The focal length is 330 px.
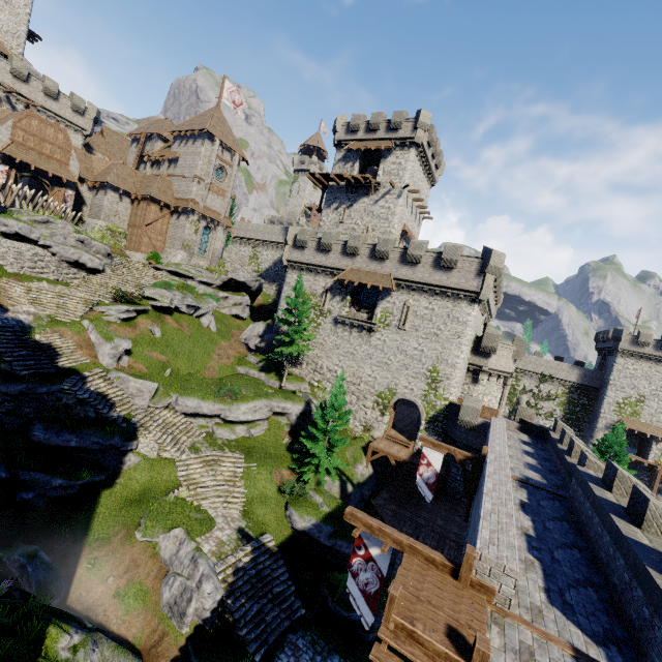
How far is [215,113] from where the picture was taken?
134 ft

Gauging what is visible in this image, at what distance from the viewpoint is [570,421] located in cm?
5234

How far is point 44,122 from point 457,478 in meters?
48.1

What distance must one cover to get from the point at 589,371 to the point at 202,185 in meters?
61.4

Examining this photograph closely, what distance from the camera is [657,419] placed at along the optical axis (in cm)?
4556

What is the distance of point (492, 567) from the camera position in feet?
25.9

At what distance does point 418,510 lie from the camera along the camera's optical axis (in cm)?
2294

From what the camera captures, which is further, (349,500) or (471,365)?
(471,365)

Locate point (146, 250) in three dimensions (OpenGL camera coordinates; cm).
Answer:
(-2149, 933, -3853)

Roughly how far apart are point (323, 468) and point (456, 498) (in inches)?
458

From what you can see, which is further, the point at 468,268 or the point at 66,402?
the point at 468,268

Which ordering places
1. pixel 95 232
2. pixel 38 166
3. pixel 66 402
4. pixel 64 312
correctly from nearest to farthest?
pixel 66 402 < pixel 64 312 < pixel 38 166 < pixel 95 232

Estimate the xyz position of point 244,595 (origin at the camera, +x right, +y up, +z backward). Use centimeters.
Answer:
(-407, -1246, -1561)

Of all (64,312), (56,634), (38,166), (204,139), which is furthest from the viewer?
(204,139)

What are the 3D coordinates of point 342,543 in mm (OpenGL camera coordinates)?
(712, -12723, -19812)

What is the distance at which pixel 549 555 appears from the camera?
34.3 ft

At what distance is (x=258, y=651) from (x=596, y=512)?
14.7 metres

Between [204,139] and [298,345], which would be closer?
[298,345]

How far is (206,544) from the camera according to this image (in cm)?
1705

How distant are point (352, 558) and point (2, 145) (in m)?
41.4

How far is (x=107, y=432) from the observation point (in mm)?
18828

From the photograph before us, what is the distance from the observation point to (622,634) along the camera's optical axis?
7906 mm

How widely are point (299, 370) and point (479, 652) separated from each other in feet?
92.9
